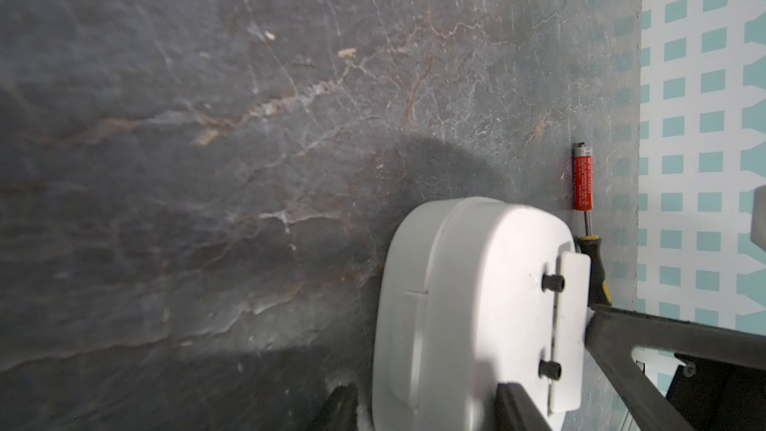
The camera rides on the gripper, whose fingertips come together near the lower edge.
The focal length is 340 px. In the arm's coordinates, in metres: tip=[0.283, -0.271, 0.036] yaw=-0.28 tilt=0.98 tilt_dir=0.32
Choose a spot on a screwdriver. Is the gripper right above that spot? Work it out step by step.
Screwdriver: pixel (590, 243)
Going straight down, the gripper lands at: (420, 406)
Gap right in the picture: about 0.231 m
Gap up in the picture: about 0.034 m
Picture right, in the arm's axes = (cos(yaw), sin(yaw)) = (cos(-0.28), sin(-0.28)) = (0.961, -0.276)
Picture up, in the arm's axes = (-sin(yaw), cos(yaw)) = (0.276, 0.961)
Move = gap right * picture right + gap up * picture up = 0.231 * (0.961, -0.276) + 0.034 * (0.276, 0.961) = (0.231, -0.031) m
Goal = tip + move = (0.283, -0.271) + (0.231, -0.031) = (0.514, -0.302) m
Length of the move = sqrt(0.231^2 + (-0.031)^2) = 0.233 m
Lined up (within 0.02 m)? 0.233 >= 0.02, so no
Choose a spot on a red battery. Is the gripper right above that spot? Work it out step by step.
Red battery: pixel (580, 154)
Going straight down, the gripper lands at: (420, 406)
Gap right in the picture: about 0.213 m
Gap up in the picture: about 0.101 m
Picture right, in the arm's axes = (cos(yaw), sin(yaw)) = (cos(-0.28), sin(-0.28)) = (0.961, -0.276)
Picture up, in the arm's axes = (-sin(yaw), cos(yaw)) = (0.276, 0.961)
Move = gap right * picture right + gap up * picture up = 0.213 * (0.961, -0.276) + 0.101 * (0.276, 0.961) = (0.233, 0.038) m
Goal = tip + move = (0.283, -0.271) + (0.233, 0.038) = (0.516, -0.233) m
Length of the move = sqrt(0.233^2 + 0.038^2) = 0.236 m
Lined up (within 0.02 m)? 0.236 >= 0.02, so no
